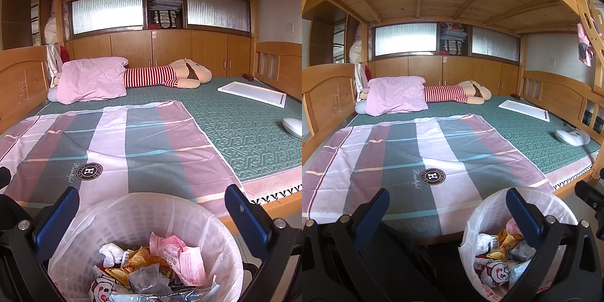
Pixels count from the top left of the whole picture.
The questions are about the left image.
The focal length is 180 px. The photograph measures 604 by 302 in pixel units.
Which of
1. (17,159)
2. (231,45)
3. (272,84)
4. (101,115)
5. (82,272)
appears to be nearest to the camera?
(82,272)

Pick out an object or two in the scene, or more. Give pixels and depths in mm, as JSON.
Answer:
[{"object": "trash", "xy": [156, 269], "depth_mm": 238}, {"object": "basket", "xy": [127, 215], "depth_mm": 319}]

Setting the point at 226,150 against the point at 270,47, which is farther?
the point at 270,47

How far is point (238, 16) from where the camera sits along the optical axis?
124.4 cm

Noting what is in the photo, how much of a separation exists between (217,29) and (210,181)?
1.645 meters

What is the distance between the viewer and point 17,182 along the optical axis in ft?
1.441

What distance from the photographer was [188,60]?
4.079 feet

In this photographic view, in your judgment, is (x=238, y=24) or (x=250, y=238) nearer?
(x=250, y=238)

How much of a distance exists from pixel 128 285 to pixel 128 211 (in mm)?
145

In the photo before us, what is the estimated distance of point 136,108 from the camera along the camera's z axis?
0.879m

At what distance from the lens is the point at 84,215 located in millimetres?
276

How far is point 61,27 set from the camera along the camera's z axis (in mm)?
1189

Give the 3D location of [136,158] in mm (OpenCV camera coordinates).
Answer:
(-44, 24, 535)

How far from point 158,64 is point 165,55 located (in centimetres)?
11.7

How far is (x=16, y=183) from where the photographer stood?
435mm

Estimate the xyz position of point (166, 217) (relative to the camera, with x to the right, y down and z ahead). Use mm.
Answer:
(29, 123, 308)

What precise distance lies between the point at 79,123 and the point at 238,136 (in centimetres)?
69.8

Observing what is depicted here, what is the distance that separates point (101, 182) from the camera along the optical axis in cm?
45.4
